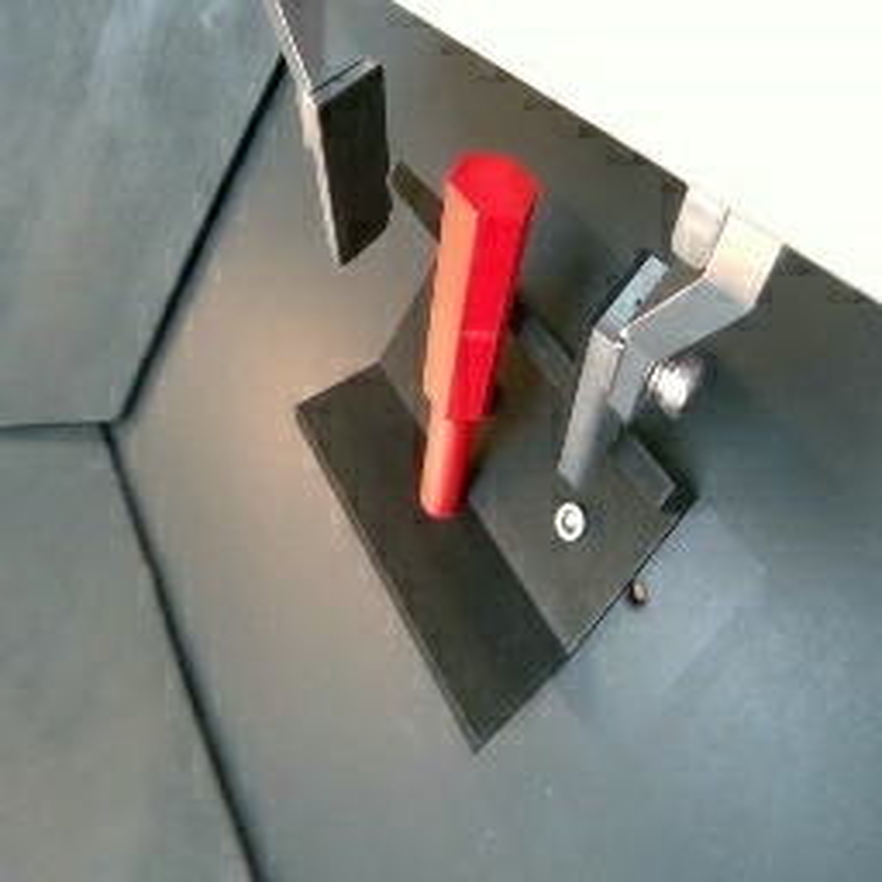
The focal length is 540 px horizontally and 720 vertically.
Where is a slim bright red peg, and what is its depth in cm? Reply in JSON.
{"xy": [487, 198], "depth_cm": 12.6}
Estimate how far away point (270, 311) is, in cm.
28.8
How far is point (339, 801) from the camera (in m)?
0.24
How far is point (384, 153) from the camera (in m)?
0.15
